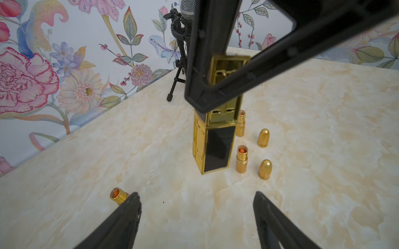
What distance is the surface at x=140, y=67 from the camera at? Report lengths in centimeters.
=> About 53.2 cm.
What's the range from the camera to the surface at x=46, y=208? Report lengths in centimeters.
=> About 27.2 cm.
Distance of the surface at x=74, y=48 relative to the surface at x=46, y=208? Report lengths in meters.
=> About 0.369 m.
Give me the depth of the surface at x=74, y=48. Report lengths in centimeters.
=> About 38.6 cm.
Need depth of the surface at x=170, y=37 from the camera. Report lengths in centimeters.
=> About 57.3 cm.
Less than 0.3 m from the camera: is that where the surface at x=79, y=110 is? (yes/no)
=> No.
